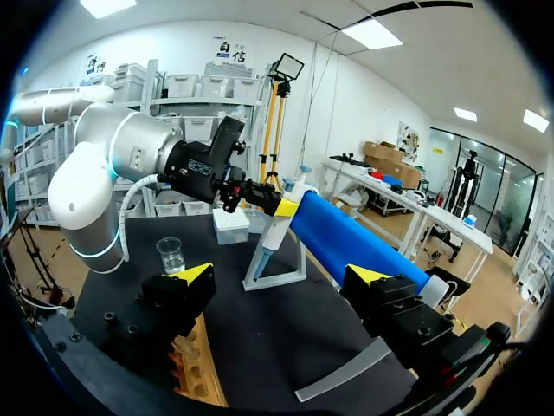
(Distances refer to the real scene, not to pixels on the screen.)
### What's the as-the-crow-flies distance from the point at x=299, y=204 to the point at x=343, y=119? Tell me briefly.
Somewhere around 114.5 inches.

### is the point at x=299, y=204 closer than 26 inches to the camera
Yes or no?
yes

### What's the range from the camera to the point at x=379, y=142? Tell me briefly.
It's about 124.5 inches away.

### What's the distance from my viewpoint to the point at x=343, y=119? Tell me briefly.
Estimated at 104.2 inches.

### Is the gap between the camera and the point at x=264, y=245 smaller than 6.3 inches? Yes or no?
no

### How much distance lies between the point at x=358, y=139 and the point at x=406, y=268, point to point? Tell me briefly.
I get 130.5 inches.

